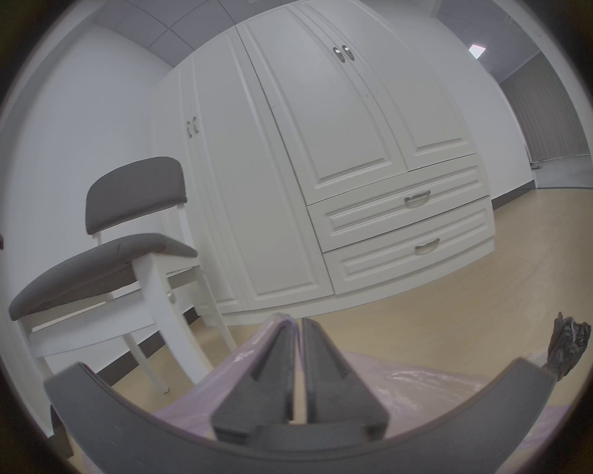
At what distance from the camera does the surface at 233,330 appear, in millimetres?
approx. 714 mm
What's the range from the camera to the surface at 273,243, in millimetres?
approx. 628 mm
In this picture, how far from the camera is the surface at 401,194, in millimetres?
approx. 494 mm
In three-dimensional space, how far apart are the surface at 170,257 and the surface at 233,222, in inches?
approx. 19.8 in
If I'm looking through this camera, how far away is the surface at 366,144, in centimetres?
approx. 50.2 cm
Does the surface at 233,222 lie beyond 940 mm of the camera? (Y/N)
N
